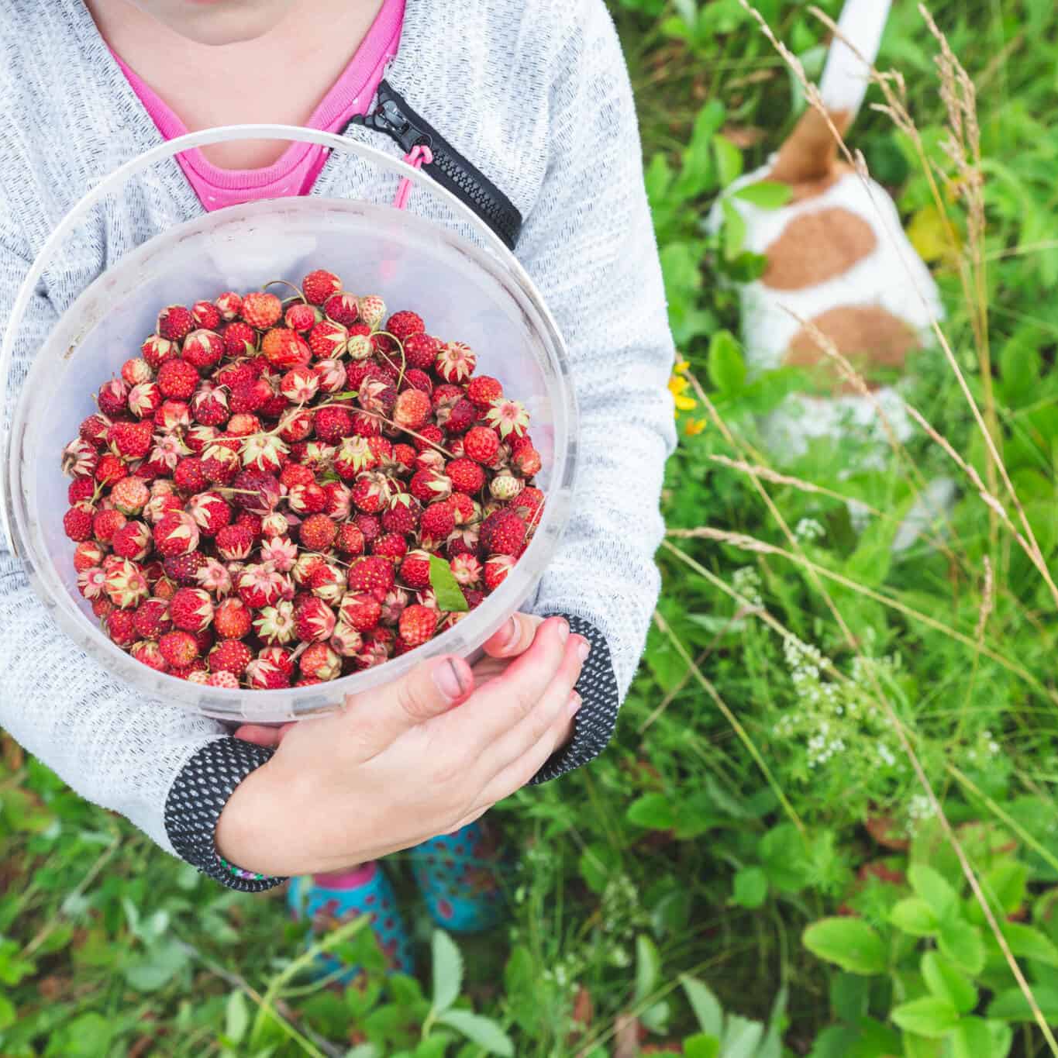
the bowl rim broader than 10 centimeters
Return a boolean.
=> True
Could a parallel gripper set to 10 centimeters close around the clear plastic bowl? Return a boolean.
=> False
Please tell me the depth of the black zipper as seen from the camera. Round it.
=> Approximately 51 centimeters.
